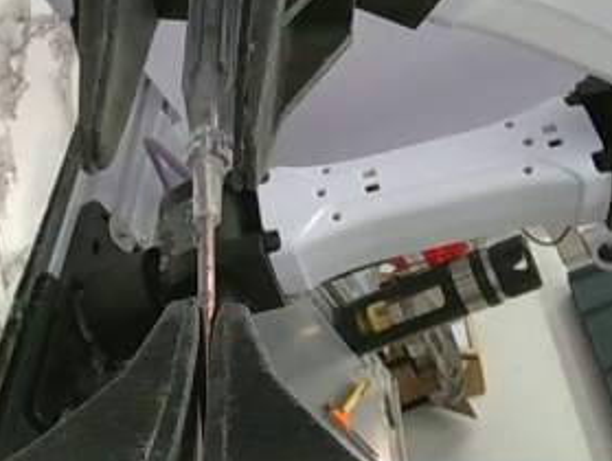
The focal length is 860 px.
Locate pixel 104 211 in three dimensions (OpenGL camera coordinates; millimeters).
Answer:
(-151, 14, -631)

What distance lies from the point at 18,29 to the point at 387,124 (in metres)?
0.366

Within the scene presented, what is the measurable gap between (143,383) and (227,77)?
94 millimetres

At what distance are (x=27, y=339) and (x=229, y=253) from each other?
131mm

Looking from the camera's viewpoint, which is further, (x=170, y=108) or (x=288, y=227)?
(x=170, y=108)

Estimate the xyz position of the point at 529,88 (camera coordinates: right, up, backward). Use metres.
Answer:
(0.210, 0.134, -0.826)

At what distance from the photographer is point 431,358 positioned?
6.810 ft

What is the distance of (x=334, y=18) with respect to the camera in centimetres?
23.1

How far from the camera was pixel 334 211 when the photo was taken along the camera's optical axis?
0.488m

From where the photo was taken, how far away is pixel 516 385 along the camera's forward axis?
297.7 cm

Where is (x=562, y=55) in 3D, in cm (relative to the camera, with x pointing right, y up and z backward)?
(11.6, 7.9, -39.6)

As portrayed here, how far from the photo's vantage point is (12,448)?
45.5 cm

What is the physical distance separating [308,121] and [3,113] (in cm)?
33.2

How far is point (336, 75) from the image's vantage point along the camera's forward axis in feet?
2.609

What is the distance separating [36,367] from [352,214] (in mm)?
203

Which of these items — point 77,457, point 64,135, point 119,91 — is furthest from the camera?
point 64,135

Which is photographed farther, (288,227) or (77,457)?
(288,227)

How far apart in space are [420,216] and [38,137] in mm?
289

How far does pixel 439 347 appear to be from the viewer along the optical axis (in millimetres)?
2174

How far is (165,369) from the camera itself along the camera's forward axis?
0.109m

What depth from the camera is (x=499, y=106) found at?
0.840m

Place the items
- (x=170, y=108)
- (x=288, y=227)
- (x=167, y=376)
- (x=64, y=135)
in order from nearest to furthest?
1. (x=167, y=376)
2. (x=288, y=227)
3. (x=64, y=135)
4. (x=170, y=108)
